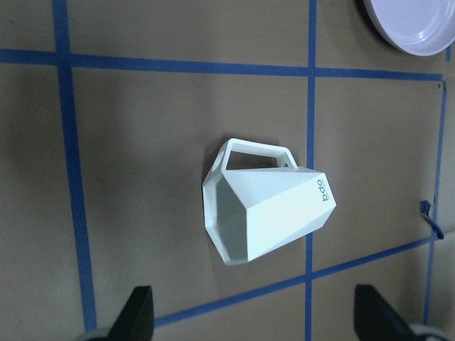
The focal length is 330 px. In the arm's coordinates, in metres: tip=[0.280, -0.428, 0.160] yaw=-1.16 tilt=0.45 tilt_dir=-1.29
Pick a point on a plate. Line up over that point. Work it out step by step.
Plate: at (419, 26)
Where the gripper would land: (166, 209)
Error right in the picture: about 0.332 m
Error up in the picture: about 0.194 m
Picture right, in the arm's axes = (cos(yaw), sin(yaw)) = (cos(-1.16), sin(-1.16)) = (0.399, -0.917)
Picture up, in the arm's axes = (-sin(yaw), cos(yaw)) = (0.917, 0.399)
Move = error right * picture right + error up * picture up = 0.332 * (0.399, -0.917) + 0.194 * (0.917, 0.399) = (0.310, -0.227) m
Goal = tip + move = (0.280, -0.428) + (0.310, -0.227) = (0.590, -0.655) m
Length of the move = sqrt(0.310^2 + (-0.227)^2) = 0.384 m
Already lined up (within 0.02 m)? 0.384 >= 0.02, so no
